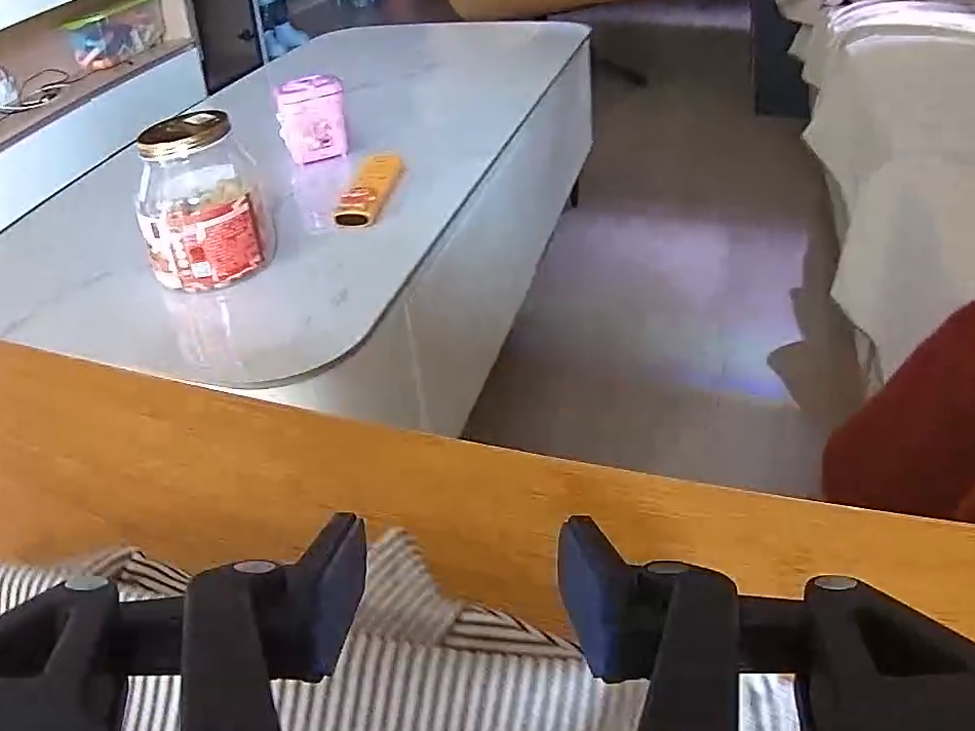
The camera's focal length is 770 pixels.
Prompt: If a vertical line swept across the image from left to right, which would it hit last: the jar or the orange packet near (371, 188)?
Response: the orange packet

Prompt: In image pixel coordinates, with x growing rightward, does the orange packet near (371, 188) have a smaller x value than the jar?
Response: no

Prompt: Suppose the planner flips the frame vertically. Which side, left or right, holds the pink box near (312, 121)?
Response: left

